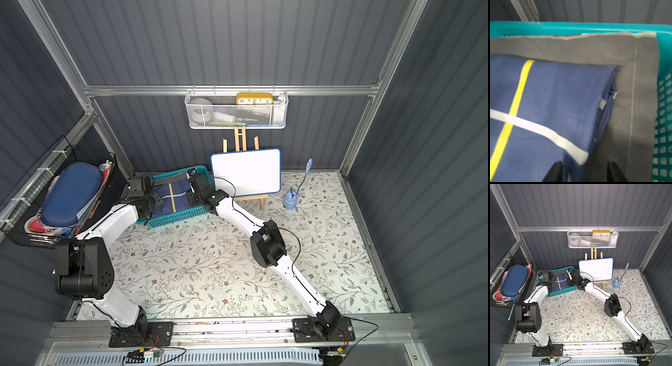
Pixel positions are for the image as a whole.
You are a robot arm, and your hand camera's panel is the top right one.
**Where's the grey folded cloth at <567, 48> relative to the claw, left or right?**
left

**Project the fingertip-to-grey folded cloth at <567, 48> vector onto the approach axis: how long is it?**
0.093 meters

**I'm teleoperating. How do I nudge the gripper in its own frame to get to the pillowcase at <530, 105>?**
left by 0.056 meters, up by 0.031 meters and forward by 0.040 meters

